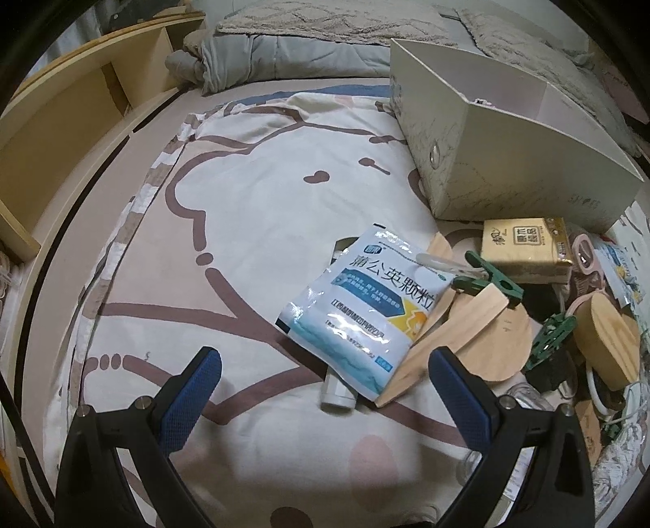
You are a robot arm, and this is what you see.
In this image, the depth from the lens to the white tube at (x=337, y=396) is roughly 5 in.
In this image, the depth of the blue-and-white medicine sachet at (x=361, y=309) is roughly 5 in.
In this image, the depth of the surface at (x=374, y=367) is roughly 5 in.
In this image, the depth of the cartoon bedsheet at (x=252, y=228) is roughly 8 in.
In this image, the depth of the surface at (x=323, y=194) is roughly 9 in.
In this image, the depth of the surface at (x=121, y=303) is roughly 6 in.
